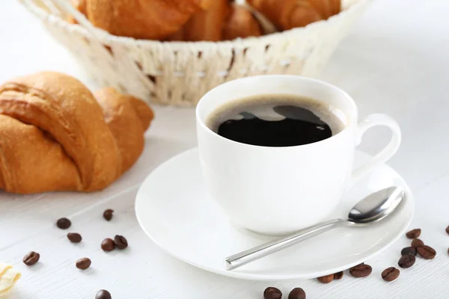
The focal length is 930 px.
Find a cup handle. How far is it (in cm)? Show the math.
Pixel: (386, 149)
Endpoints: (352, 183), (387, 115)
Span in the image = sqrt((387 - 352)**2 + (183 - 115)**2) = 76 px
Physical span ~ 4.2 cm
Distance from the camera = focal length * physical span / span in the image = 930 * 4.2 / 76 = 51.4 cm
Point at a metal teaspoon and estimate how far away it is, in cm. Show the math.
Pixel: (355, 220)
Endpoints: (224, 266), (404, 194)
Span in the image = sqrt((404 - 224)**2 + (266 - 194)**2) = 194 px
Physical span ~ 10.5 cm
Distance from the camera = focal length * physical span / span in the image = 930 * 10.5 / 194 = 50.3 cm
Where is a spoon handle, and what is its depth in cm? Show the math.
Pixel: (278, 244)
Endpoints: (224, 265), (346, 220)
Span in the image = sqrt((346 - 224)**2 + (265 - 220)**2) = 130 px
Physical span ~ 6.6 cm
Distance from the camera = focal length * physical span / span in the image = 930 * 6.6 / 130 = 47.2 cm
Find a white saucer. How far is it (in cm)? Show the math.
Pixel: (218, 238)
Endpoints: (138, 216), (398, 236)
Span in the image = sqrt((398 - 138)**2 + (236 - 216)**2) = 261 px
Physical span ~ 14.0 cm
Distance from the camera = focal length * physical span / span in the image = 930 * 14.0 / 261 = 49.9 cm
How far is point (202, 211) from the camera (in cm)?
52.3
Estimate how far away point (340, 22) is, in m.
0.642
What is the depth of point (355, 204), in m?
0.521
